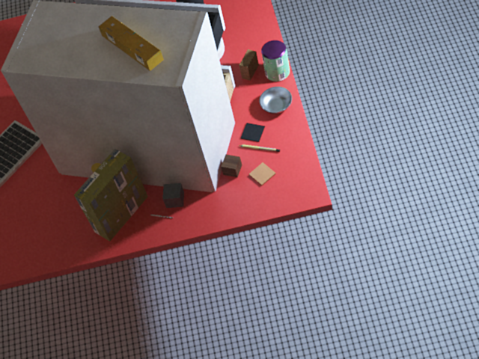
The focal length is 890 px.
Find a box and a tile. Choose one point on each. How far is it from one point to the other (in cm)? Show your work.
Box: at (248, 64), depth ~ 264.6 cm
Tile: at (262, 173), depth ~ 249.5 cm
Difference in the image plane ~ 32.6 cm
Depth difference = 264.6 - 249.5 = 15.1 cm
Straight-line distance = sqrt(difference in the image plane**2 + depth difference**2) = sqrt(32.6**2 + 15.1**2) = 35.9 cm
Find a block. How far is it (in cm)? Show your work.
Location: (231, 165)
Edges: (229, 175), (233, 156)
Span in pixels = sqrt((233 - 229)**2 + (175 - 156)**2) = 19 px
Physical span ~ 5.4 cm
Depth = focal length * physical span / span in pixels = 890 * 5.4 / 19 = 252.9 cm
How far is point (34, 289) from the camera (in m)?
3.27
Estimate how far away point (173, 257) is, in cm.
325.7
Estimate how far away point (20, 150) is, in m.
2.65
